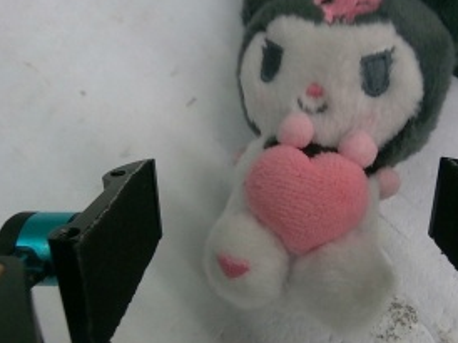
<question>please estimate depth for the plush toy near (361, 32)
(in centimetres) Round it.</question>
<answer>Close to 9 centimetres.</answer>
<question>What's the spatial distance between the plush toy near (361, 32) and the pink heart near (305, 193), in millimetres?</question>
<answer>About 44 millimetres.</answer>
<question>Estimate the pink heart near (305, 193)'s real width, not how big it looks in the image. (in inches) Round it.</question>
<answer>About 1 inch across.</answer>
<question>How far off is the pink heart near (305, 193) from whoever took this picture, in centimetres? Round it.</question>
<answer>8 centimetres, roughly.</answer>
